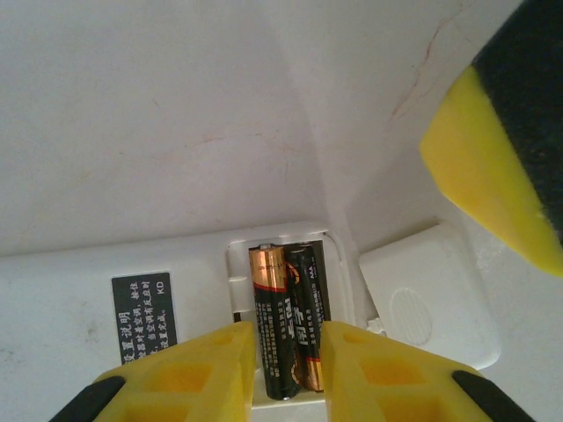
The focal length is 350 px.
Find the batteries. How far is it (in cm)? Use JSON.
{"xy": [288, 308], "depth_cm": 10.0}
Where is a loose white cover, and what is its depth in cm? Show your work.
Location: (428, 294)
Endpoints: (384, 327), (483, 286)
Size in pixels = √((483 - 384)² + (327 - 286)²) = 107 px
Real size ≈ 3.5 cm
Depth = focal length × real size / size in pixels = 350 × 3.5 / 107 = 11.4 cm
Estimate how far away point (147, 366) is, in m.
0.07
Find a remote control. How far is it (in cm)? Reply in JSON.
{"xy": [62, 299], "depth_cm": 10.1}
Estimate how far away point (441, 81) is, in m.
0.12
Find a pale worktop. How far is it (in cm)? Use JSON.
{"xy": [157, 114], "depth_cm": 11.7}
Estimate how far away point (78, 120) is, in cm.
11.7
